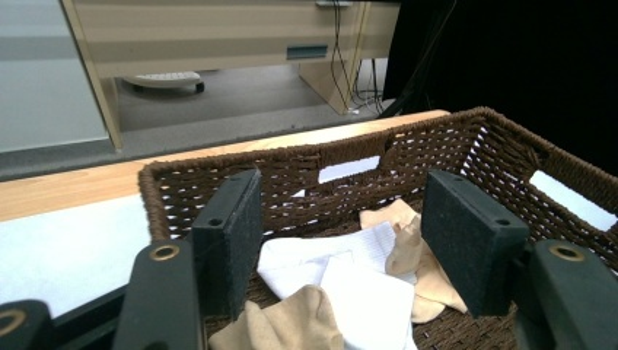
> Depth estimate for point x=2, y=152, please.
Looks like 1214 millimetres.
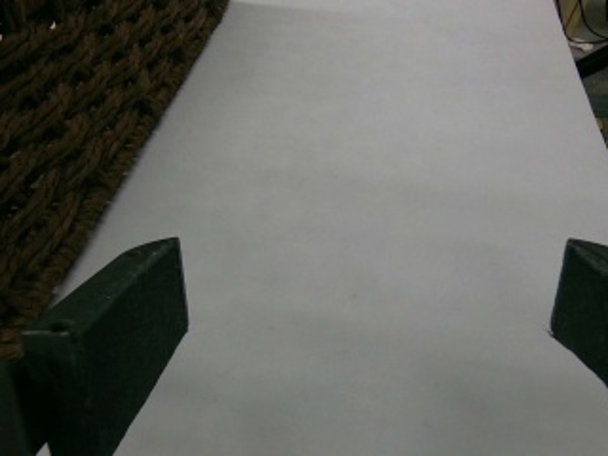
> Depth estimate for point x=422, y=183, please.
Looks like 160 millimetres.
